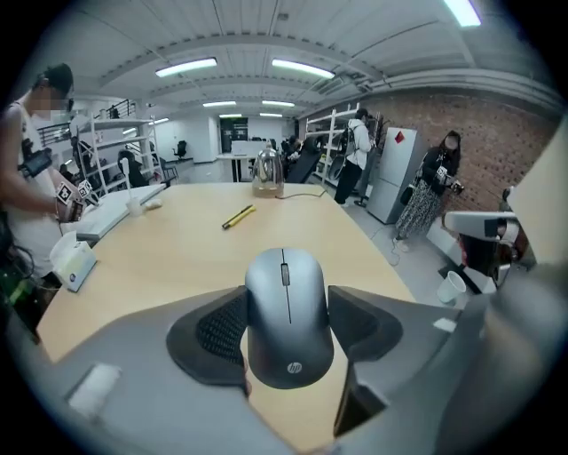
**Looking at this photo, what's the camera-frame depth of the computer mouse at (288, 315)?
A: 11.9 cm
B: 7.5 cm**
B: 7.5 cm

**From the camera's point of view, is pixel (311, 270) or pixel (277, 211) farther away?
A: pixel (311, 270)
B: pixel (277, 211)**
B: pixel (277, 211)

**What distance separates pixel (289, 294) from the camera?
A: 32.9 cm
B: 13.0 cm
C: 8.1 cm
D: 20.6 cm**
C: 8.1 cm

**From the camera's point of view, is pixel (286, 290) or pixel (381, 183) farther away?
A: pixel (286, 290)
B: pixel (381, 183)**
B: pixel (381, 183)

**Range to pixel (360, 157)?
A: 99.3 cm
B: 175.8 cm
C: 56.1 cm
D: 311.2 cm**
B: 175.8 cm

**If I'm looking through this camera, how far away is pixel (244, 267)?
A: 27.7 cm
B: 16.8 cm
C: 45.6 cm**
A: 27.7 cm

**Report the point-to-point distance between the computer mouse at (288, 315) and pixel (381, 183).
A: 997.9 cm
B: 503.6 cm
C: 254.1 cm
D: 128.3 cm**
C: 254.1 cm

